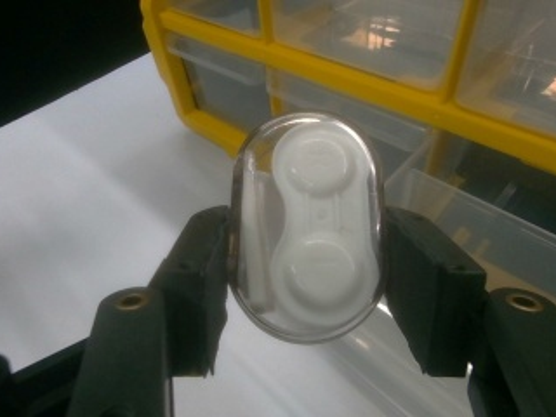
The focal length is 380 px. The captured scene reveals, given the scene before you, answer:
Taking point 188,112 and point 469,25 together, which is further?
point 188,112

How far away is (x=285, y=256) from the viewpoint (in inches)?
3.25

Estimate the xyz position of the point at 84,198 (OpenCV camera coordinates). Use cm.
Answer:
(-17.6, -0.9, 33.9)

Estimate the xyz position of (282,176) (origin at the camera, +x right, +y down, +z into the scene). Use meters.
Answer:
(0.001, -0.007, 0.086)

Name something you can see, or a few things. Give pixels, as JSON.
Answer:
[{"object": "clear oval case", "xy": [306, 225]}]

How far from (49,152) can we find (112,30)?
190mm

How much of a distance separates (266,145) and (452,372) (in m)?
0.063

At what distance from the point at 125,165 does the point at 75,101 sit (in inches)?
6.14

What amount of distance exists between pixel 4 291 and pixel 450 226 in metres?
0.312

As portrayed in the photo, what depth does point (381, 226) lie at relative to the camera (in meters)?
0.086

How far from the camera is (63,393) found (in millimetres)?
59

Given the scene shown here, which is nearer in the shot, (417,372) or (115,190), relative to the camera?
(417,372)

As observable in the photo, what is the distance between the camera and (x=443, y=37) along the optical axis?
17.2 cm

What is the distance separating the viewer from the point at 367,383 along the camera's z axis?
8.51 inches

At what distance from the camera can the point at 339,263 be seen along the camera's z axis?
81 mm

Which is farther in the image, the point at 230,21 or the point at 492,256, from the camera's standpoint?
the point at 230,21

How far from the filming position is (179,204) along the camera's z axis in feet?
1.062

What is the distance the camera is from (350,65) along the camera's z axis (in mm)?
214
